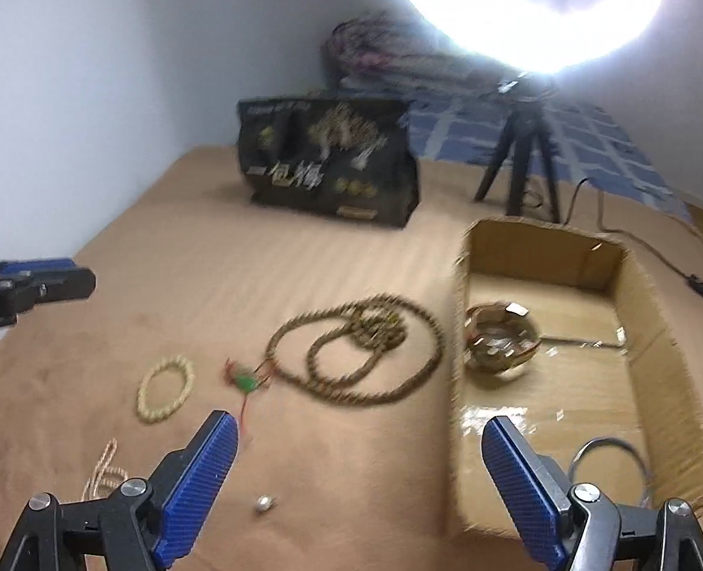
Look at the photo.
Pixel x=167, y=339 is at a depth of 31cm.
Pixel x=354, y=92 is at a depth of 106cm.
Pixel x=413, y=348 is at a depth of 29cm.
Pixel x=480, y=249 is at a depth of 32cm.
